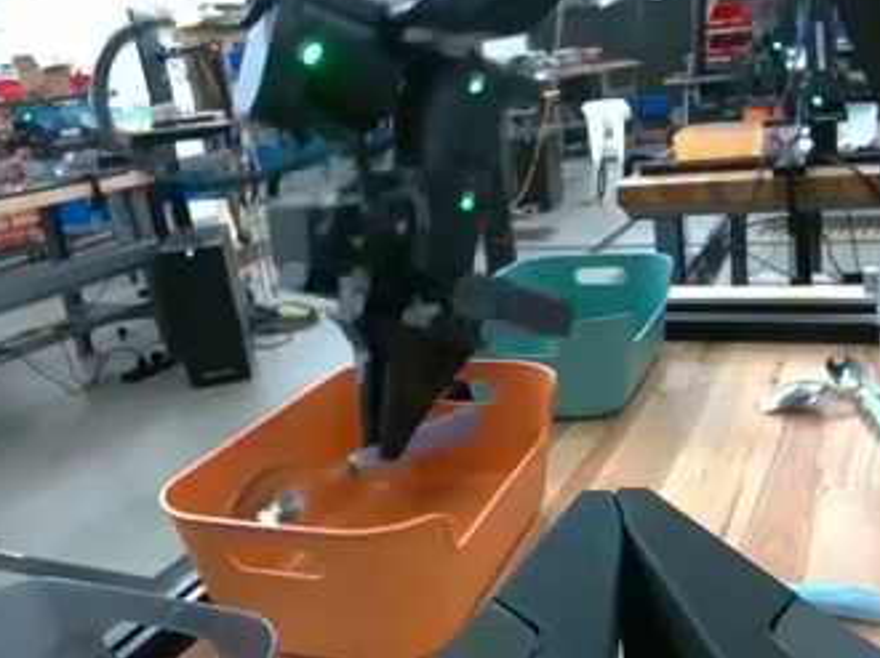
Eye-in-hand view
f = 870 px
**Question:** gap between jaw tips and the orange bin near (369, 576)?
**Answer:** 10.5 inches

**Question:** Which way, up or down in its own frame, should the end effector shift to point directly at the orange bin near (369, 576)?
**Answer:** down

